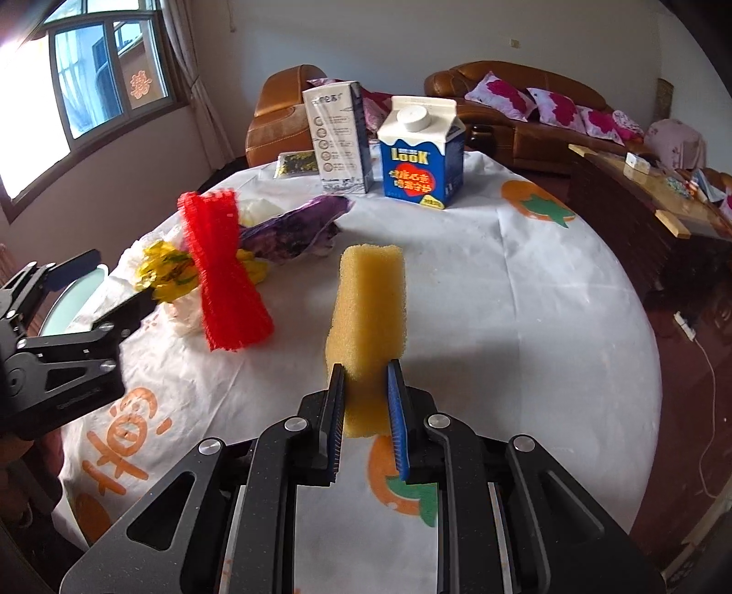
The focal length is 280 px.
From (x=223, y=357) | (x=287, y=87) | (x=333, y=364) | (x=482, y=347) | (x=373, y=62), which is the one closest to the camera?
(x=333, y=364)

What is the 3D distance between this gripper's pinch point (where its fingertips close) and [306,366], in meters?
0.05

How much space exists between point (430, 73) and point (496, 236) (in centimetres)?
263.5

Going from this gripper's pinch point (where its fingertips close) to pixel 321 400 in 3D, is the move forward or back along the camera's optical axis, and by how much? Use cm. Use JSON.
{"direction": "back", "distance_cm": 3.7}

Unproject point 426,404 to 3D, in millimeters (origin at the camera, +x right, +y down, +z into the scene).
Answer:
(22, 35, 89)

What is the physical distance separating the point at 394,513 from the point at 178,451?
0.419 ft

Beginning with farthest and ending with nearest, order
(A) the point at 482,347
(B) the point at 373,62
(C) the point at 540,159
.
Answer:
(B) the point at 373,62
(C) the point at 540,159
(A) the point at 482,347

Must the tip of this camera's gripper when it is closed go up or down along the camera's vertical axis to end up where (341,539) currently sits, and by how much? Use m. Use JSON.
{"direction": "down", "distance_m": 0.071}

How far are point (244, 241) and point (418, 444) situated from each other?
16.7 centimetres

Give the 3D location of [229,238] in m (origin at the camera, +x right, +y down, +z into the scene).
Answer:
(-0.080, -0.037, 0.155)

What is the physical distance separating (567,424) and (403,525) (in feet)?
0.32

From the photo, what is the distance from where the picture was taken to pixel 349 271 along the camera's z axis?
0.13 m

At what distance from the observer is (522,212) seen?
0.784 feet

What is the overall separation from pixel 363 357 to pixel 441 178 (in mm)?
208

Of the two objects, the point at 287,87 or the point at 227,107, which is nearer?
the point at 287,87

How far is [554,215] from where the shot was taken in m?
0.23

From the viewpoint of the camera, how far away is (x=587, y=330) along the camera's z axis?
0.14m

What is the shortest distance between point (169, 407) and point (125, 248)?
172.2 centimetres

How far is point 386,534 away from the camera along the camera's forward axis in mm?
93

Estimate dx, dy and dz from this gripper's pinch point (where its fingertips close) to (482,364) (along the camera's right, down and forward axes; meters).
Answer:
(0.067, 0.000, 0.018)

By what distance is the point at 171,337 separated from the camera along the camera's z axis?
194 millimetres

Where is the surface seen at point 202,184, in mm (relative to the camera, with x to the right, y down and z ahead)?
(-1394, -1015, 2044)

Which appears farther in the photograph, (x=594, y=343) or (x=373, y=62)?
(x=373, y=62)

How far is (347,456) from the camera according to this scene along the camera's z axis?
125 mm

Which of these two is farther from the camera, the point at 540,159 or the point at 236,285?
the point at 540,159

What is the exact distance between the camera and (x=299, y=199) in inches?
12.50

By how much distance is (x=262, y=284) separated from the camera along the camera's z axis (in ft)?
0.73
